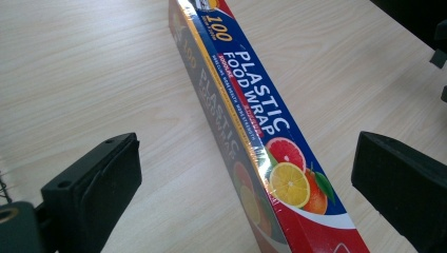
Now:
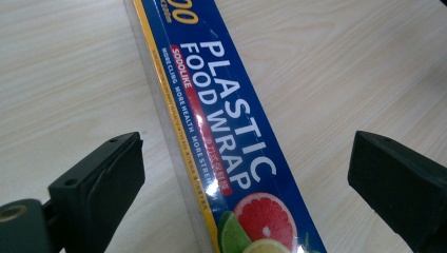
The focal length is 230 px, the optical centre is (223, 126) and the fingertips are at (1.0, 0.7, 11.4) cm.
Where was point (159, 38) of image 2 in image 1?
[210, 49]
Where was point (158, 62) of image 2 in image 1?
[210, 63]
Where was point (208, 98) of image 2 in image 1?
[243, 84]
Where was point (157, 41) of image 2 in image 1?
[209, 51]
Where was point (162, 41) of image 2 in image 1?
[212, 51]
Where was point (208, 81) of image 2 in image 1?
[242, 74]
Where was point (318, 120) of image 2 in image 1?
[315, 110]
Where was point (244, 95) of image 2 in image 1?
[265, 83]
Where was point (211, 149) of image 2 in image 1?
[248, 111]
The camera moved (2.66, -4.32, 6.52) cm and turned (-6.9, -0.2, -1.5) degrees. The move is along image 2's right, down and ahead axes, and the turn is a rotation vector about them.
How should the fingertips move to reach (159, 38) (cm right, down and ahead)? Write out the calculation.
In image 1: (210, 49)
Lens distortion: small
Without the rotation = (210, 49) rotated by (6.9, 0.2, 1.5) degrees = (213, 16)
Parallax in x = 213 − 159 = 54 px
Pixels from centre = 213 − 223 = -10 px
Depth = (focal length × move right − pixels from centre × move ahead) / parallax = (230 × 2.66 − (-10) × 6.52) / 54 = (611.8 − (-65.2)) / 54 = 677 / 54 = 12.5 cm
Right of the camera = (x − centre x) × depth / focal length = (159 − 223) × 12.5 / 230 = -3.5 cm
Down from the camera = (y − centre y) × depth / focal length = (38 − 126) × 12.5 / 230 = -4.8 cm
From the fingertips = (right, down, depth) − fingertips = (-3.5, -4.8, 12.5) − (1.0, 0.7, 11.4) = (-4.5, -5.5, 1.1) cm
If I closed now, would that point be between the fingertips? no
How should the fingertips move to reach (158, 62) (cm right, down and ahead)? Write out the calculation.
In image 1: (210, 63)
Lens distortion: small
Without the rotation = (210, 63) rotated by (6.9, 0.2, 1.5) degrees = (212, 32)
Parallax in x = 212 − 158 = 54 px
Pixels from centre = 212 − 223 = -11 px
Depth = (focal length × move right − pixels from centre × move ahead) / parallax = (230 × 2.66 − (-11) × 6.52) / 54 = (611.8 − (-71.72)) / 54 = 683.52 / 54 = 12.7 cm
Right of the camera = (x − centre x) × depth / focal length = (158 − 223) × 12.7 / 230 = -3.6 cm
Down from the camera = (y − centre y) × depth / focal length = (62 − 126) × 12.7 / 230 = -3.5 cm
From the fingertips = (right, down, depth) − fingertips = (-3.6, -3.5, 12.7) − (1.0, 0.7, 11.4) = (-4.6, -4.2, 1.3) cm
If I closed now, would that point be between the fingertips? no
